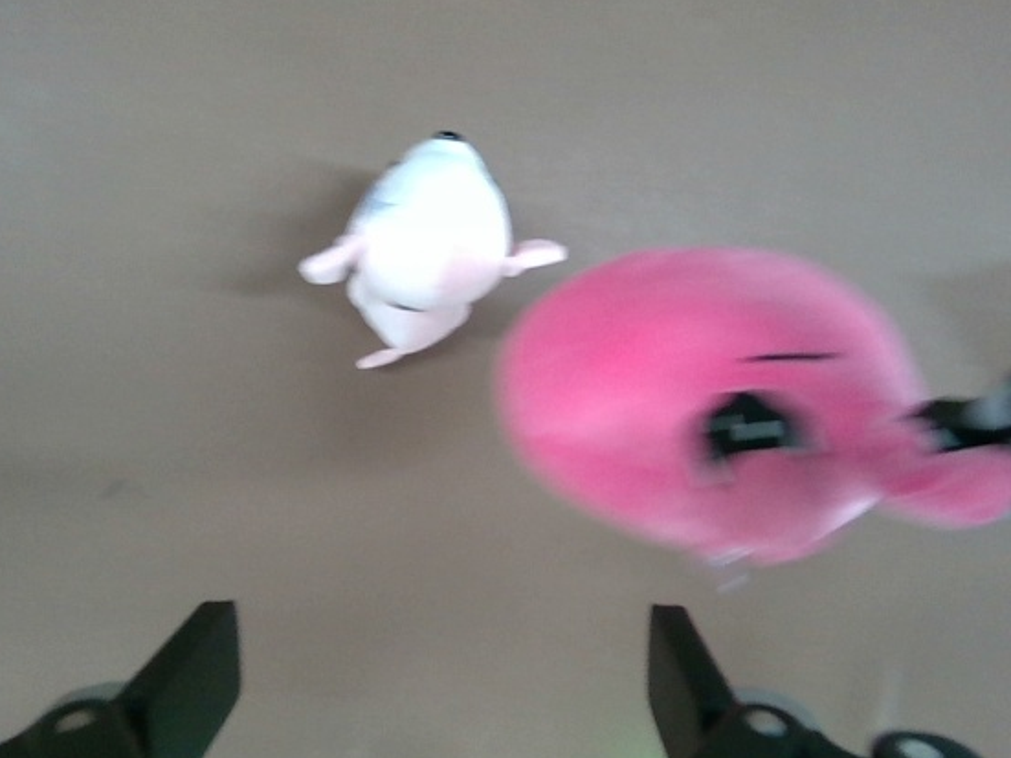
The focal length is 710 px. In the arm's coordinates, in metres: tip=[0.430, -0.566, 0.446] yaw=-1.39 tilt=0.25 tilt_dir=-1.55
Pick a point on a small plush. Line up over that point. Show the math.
Small plush: at (422, 246)
Spot straight below the gripper: (343, 388)
Gap right in the image ~ 0.043 m
Gap up in the image ~ 0.107 m
Image right, in the arm's axes = (cos(yaw), sin(yaw)) = (cos(-1.39), sin(-1.39)) = (0.180, -0.984)
Image up, in the arm's axes = (-sin(yaw), cos(yaw)) = (0.984, 0.180)
Move = gap right * image right + gap up * image up = 0.043 * (0.180, -0.984) + 0.107 * (0.984, 0.180) = (0.113, -0.023) m
New position = tip + move = (0.430, -0.566) + (0.113, -0.023) = (0.543, -0.589) m
Length of the move = sqrt(0.113**2 + (-0.023)**2) = 0.115 m
Lined up before the move (within 0.02 m)? 0.115 >= 0.02, so no
